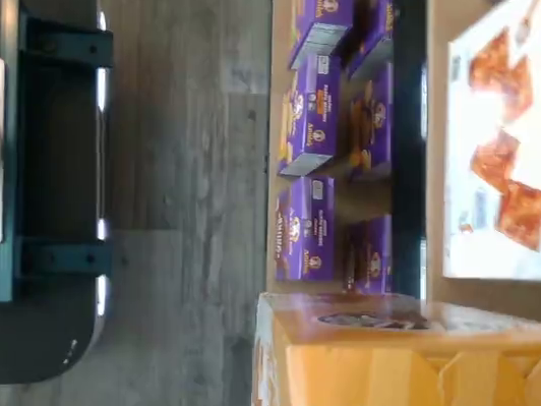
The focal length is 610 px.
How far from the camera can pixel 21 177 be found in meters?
0.67

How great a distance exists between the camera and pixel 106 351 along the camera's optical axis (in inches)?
39.87

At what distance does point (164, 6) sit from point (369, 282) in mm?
607

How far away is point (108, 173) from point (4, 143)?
1.354 ft

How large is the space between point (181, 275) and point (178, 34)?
0.42m

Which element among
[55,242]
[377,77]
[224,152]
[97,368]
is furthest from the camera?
[224,152]

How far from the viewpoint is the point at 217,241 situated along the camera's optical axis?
106.6cm

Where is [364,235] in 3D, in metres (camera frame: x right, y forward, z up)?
(0.141, 0.913, -0.049)

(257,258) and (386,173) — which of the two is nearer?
(386,173)

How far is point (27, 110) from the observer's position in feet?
2.35

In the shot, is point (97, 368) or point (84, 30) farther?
point (97, 368)

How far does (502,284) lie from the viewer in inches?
14.27

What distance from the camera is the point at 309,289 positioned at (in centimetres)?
100.4

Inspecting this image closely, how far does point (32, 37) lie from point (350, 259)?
548mm

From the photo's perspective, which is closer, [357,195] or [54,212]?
[54,212]

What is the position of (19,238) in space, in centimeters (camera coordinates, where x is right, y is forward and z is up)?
(-25.7, 64.2, -3.7)

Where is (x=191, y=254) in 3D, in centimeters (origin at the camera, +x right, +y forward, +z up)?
(-13.5, 105.5, -8.9)

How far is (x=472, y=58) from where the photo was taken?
1.119 ft

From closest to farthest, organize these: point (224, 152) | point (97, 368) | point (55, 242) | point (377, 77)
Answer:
1. point (55, 242)
2. point (377, 77)
3. point (97, 368)
4. point (224, 152)

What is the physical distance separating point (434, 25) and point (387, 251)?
1.557ft

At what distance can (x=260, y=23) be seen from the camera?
3.701ft

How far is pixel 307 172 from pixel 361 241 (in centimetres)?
14.0

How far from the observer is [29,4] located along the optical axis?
2.401ft
